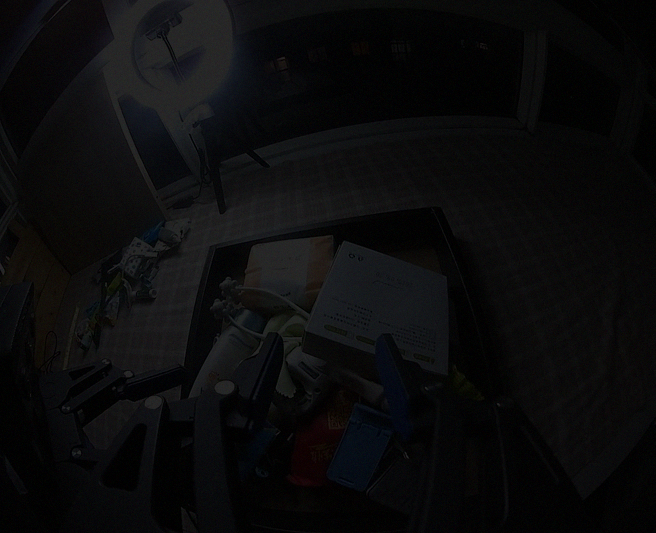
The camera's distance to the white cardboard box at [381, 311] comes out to 0.207 meters.
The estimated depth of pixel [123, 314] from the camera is 0.362 meters.
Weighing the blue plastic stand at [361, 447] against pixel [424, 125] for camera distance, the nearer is the blue plastic stand at [361, 447].
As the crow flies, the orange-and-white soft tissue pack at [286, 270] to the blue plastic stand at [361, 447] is 0.196 meters.
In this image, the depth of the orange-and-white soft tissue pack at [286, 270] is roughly 0.278 meters.
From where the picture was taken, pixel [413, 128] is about 0.502 meters away.
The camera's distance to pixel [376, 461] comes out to 0.153 meters.
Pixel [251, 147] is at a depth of 0.526 meters.
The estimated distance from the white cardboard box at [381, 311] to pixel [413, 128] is 0.498 meters.
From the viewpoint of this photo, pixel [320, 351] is 0.193 meters away.
